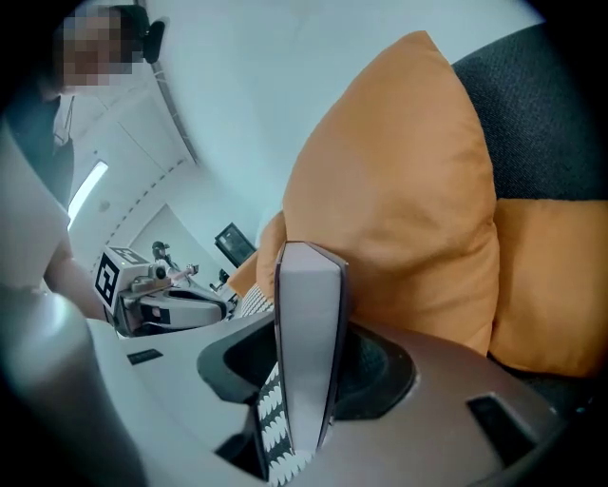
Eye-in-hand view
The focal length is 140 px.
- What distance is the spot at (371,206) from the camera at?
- 4.5 in
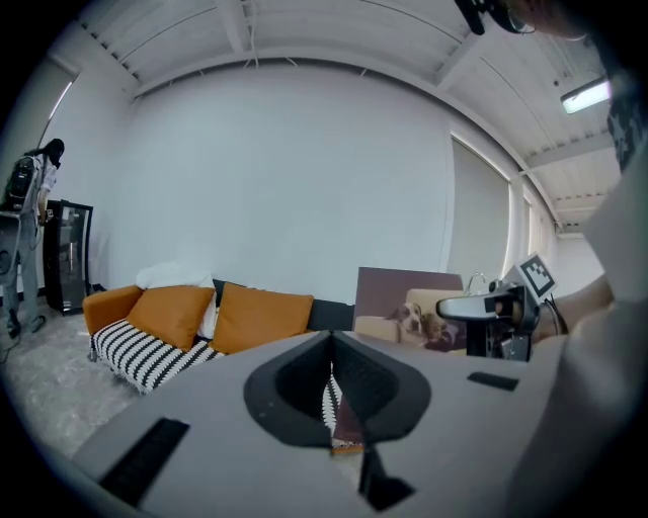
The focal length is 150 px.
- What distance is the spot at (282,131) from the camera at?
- 34.4 in
